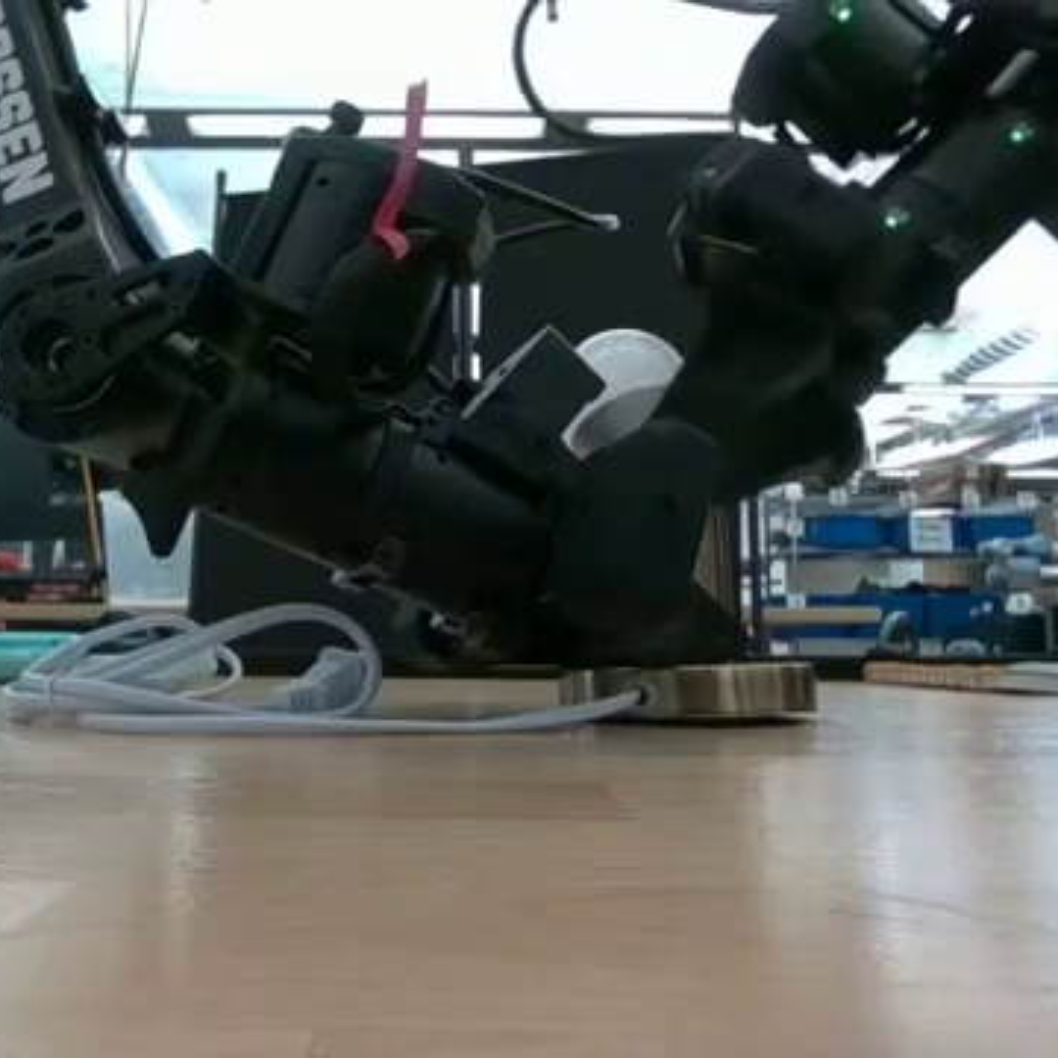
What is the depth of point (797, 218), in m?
0.32
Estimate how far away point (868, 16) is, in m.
0.39
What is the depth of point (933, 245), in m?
0.37
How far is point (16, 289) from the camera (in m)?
0.31
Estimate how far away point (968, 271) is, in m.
0.39
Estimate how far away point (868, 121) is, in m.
0.40
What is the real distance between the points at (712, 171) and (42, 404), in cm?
27.6
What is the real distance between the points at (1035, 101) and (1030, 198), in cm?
5.3
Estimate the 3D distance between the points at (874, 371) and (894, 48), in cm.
12.8
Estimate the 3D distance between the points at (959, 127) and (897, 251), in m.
0.06
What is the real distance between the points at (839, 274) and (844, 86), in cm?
12.8
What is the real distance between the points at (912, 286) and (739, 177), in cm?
9.7
